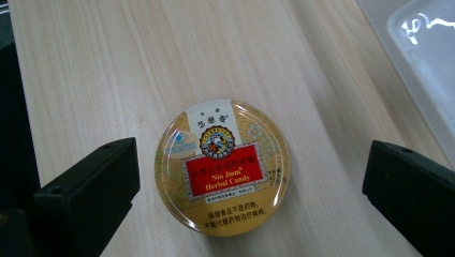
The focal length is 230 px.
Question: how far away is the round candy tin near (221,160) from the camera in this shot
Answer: about 0.122 m

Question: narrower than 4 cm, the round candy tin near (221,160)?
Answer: no

